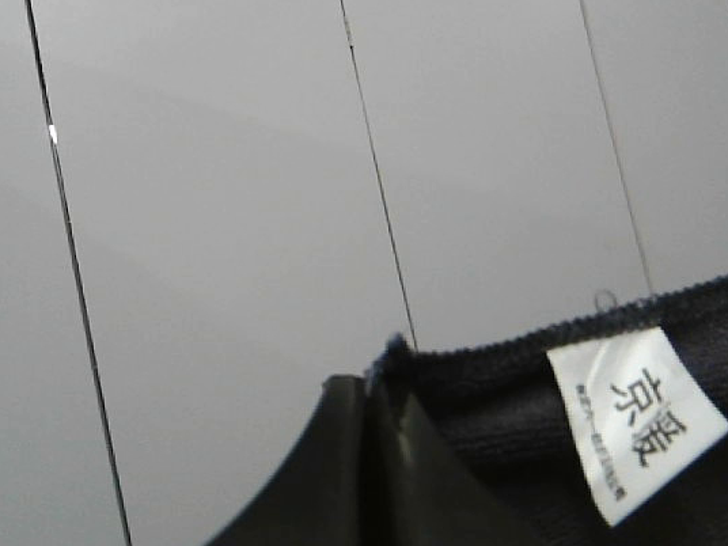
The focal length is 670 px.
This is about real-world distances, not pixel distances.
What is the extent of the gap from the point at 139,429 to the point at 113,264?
0.373 feet

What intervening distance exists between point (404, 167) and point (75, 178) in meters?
0.254

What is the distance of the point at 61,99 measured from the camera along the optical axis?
0.451m

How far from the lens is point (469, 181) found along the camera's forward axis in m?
0.589

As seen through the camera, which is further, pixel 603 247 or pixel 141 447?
pixel 603 247

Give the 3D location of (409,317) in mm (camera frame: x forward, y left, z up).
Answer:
(557, -38, -37)

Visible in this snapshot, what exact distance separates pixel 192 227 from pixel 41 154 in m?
0.108

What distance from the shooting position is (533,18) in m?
0.629

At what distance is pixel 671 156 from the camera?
2.258 ft

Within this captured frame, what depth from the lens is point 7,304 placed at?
0.432 meters

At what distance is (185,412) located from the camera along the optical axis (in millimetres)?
474

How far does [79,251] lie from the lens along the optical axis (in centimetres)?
45.0

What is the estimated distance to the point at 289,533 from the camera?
0.072m

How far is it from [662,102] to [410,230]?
327mm

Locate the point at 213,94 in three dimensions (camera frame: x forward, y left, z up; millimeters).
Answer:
(495, 112, 133)

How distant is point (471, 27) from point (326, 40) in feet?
0.478

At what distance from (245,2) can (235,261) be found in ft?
0.658

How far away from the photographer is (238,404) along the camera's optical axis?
19.28 inches

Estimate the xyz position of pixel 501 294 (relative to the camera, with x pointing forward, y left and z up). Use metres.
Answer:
(0.595, -0.122, -0.019)

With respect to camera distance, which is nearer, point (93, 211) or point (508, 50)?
point (93, 211)

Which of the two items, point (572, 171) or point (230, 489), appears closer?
point (230, 489)
